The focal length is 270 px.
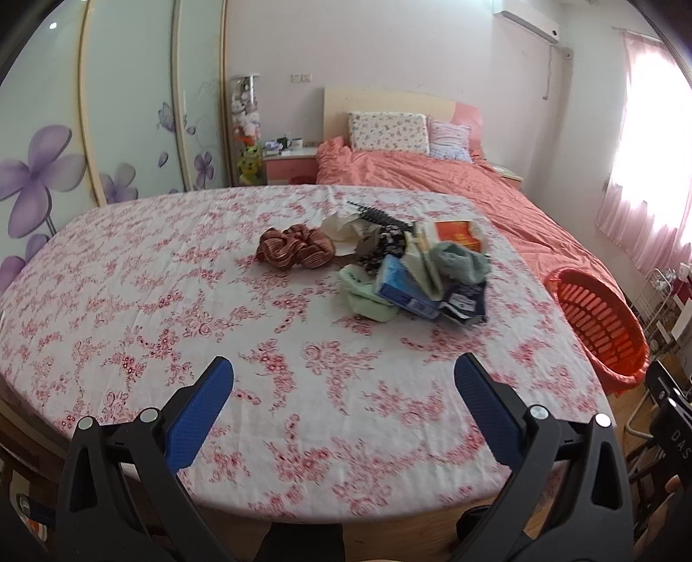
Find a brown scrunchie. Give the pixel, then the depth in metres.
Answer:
(296, 251), 0.318 metres

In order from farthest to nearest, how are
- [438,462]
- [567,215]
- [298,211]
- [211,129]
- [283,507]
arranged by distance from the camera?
[567,215]
[211,129]
[298,211]
[438,462]
[283,507]

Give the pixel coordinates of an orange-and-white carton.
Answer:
(460, 232)

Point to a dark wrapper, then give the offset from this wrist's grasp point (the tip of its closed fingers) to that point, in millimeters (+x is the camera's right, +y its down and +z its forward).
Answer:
[464,301], offset (130, -14, 136)

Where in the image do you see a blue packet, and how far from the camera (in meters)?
[405, 292], 0.259 meters

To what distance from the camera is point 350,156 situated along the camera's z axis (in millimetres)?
1739

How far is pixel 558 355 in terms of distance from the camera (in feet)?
0.769

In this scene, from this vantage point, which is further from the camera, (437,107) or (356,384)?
(437,107)

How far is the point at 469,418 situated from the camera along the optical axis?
0.621 feet

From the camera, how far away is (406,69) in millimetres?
1764

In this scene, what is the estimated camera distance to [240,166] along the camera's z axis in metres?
2.069

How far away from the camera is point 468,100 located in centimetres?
193.8

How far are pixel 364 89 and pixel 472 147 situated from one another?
44.45 inches

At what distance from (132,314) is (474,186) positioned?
182.3 centimetres

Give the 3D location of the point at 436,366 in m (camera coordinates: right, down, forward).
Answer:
(0.086, 0.079, 0.233)

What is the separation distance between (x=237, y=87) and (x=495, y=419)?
2.457m

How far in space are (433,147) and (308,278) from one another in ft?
7.124

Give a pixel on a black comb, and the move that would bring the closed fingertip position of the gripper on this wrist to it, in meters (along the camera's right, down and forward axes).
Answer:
(381, 216), offset (0.053, -0.128, 0.240)

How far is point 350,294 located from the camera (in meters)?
0.282

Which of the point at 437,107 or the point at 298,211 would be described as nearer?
the point at 298,211

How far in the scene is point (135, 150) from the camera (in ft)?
2.904

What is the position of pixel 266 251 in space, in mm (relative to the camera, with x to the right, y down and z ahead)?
(-95, -38, 318)

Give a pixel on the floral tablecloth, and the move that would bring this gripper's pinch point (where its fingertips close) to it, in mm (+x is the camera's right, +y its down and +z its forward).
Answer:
(216,310), offset (-141, -3, 139)
